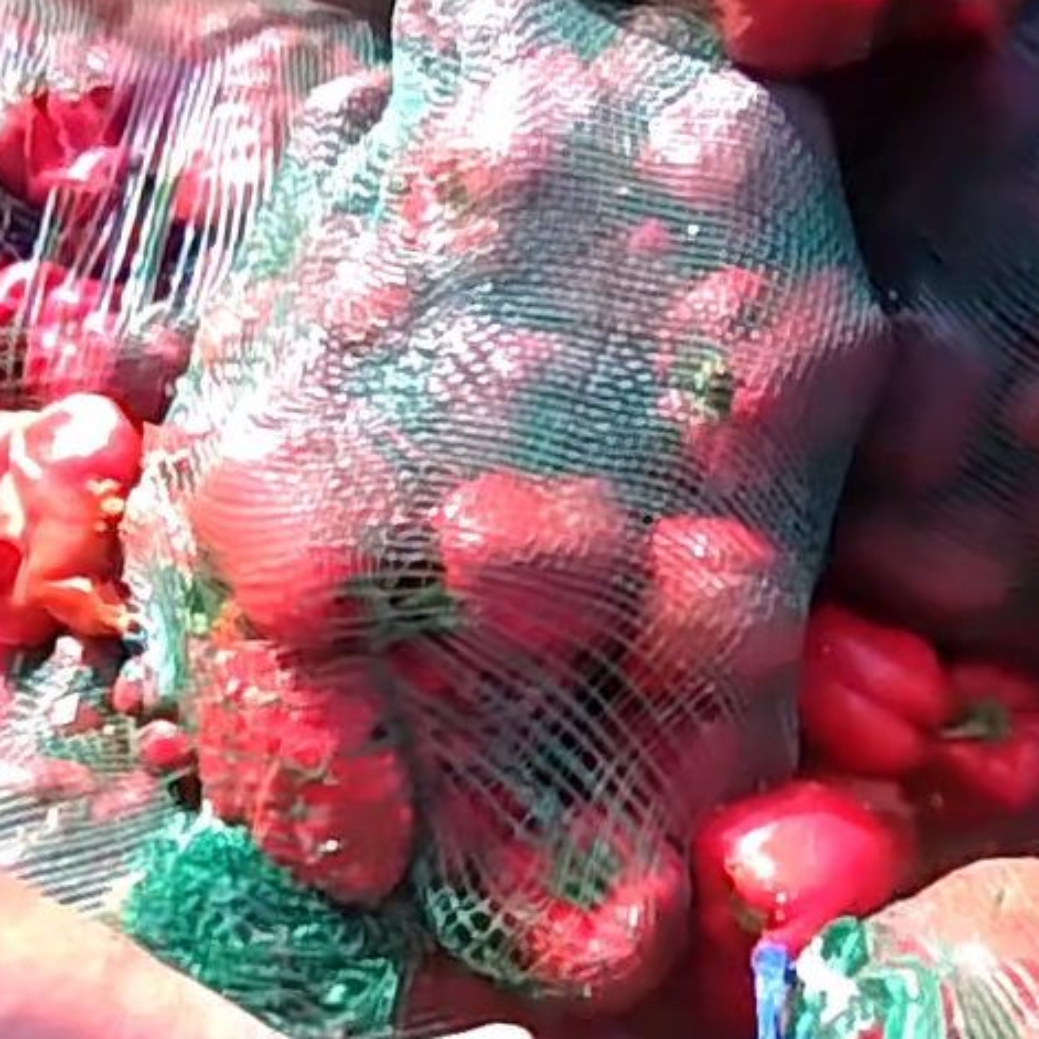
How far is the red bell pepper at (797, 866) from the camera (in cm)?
68.1
